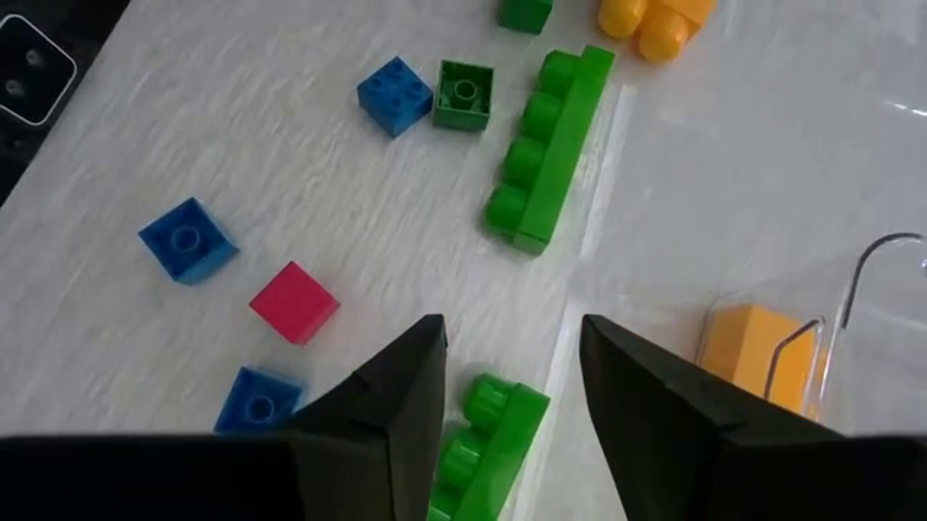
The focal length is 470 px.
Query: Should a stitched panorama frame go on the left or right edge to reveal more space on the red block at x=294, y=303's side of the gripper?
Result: left
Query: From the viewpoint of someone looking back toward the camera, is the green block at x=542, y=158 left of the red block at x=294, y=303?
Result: yes
